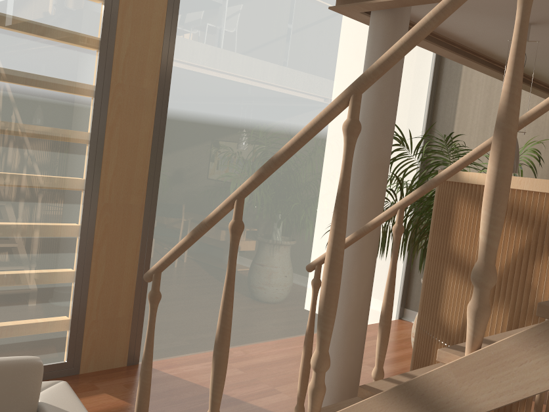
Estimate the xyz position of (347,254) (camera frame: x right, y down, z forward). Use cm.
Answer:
(38, 25, 303)

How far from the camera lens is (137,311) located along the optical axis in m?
4.17

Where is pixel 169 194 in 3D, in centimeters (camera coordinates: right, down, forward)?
(-76, -8, 423)

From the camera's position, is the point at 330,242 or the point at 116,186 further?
the point at 116,186

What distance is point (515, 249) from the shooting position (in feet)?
7.69

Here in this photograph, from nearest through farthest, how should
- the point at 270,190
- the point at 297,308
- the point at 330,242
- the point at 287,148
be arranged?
the point at 330,242 < the point at 287,148 < the point at 270,190 < the point at 297,308

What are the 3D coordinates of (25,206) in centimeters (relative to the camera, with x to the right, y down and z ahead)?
(-151, 0, 351)

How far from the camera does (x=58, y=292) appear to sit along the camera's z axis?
3735mm

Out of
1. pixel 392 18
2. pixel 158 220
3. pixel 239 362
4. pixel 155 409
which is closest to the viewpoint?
pixel 392 18

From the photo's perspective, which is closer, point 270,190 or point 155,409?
point 155,409

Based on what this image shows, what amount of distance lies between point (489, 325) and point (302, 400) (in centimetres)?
100

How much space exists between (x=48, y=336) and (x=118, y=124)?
56.8 inches

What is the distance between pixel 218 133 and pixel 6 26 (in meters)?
1.68

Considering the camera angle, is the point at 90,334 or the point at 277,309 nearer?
the point at 90,334

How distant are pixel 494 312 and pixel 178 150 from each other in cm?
257

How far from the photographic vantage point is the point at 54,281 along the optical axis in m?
3.70

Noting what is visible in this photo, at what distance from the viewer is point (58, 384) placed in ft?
7.74

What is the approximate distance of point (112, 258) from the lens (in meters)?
3.97

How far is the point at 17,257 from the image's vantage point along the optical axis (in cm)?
352

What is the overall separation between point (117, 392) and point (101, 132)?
167 centimetres

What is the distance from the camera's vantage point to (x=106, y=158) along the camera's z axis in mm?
3825

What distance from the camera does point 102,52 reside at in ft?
12.1

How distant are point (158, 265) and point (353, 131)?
3.24ft
